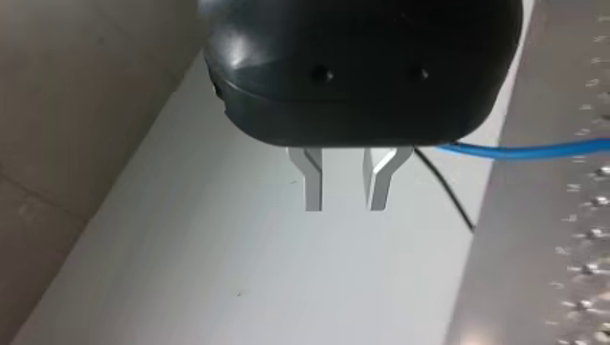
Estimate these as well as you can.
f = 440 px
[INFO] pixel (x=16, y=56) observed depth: 1.9 meters
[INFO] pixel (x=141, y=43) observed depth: 2.3 meters
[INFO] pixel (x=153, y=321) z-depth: 1.5 meters
